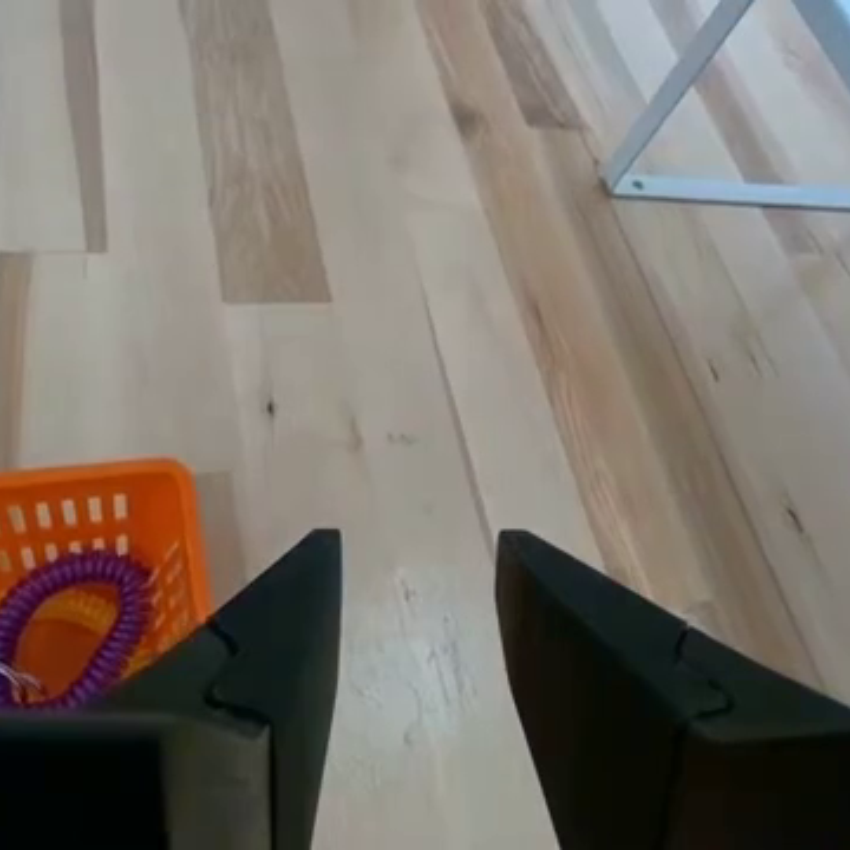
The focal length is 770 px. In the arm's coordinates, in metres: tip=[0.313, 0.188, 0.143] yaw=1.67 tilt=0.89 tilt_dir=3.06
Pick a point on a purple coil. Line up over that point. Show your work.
Purple coil: at (97, 567)
Where the gripper would land: (275, 727)
Gap right in the image ~ -0.059 m
Gap up in the image ~ 0.040 m
Image right, in the arm's axes = (cos(yaw), sin(yaw)) = (cos(1.67), sin(1.67)) = (-0.099, 0.995)
Image up, in the arm's axes = (-sin(yaw), cos(yaw)) = (-0.995, -0.099)
Move = gap right * image right + gap up * image up = -0.059 * (-0.099, 0.995) + 0.040 * (-0.995, -0.099) = (-0.034, -0.063) m
New position = tip + move = (0.313, 0.188) + (-0.034, -0.063) = (0.279, 0.125) m
Distance to move = sqrt((-0.034)**2 + (-0.063)**2) = 0.072 m
Already lined up (within 0.02 m)? 0.072 >= 0.02, so no
